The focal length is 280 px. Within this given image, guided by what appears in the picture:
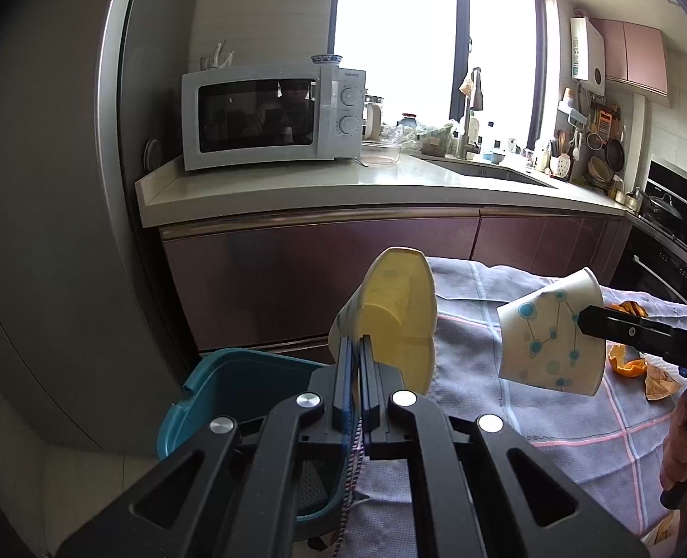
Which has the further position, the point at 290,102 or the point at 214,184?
the point at 290,102

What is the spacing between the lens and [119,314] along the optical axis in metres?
0.389

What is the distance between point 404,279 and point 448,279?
26.9 cm

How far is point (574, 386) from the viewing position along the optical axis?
127 mm

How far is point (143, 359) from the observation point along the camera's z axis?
0.453 meters

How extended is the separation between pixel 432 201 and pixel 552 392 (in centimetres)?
45.7

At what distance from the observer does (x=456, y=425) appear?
7.1 cm

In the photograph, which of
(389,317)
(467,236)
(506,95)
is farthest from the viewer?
(506,95)

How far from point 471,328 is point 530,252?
0.715 metres

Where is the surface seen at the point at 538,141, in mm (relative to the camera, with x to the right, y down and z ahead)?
(1253, -887, 1315)

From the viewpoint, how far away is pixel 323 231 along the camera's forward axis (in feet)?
1.750

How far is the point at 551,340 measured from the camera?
141 mm

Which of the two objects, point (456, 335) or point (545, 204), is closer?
point (456, 335)

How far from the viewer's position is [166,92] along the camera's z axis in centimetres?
48.5

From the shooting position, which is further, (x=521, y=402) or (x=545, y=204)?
(x=545, y=204)

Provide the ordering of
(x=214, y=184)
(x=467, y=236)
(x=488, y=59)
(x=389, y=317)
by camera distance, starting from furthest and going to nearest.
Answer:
(x=488, y=59) → (x=467, y=236) → (x=214, y=184) → (x=389, y=317)

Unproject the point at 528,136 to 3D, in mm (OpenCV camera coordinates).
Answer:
(1212, -935, 1366)

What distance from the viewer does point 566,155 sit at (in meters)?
1.207

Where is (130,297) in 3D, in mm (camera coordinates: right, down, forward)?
(-372, 34, 383)

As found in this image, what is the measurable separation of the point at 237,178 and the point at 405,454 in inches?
22.82

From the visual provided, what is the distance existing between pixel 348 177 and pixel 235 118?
30.8 cm

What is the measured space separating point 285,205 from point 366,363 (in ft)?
1.412

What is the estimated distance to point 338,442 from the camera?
0.067m
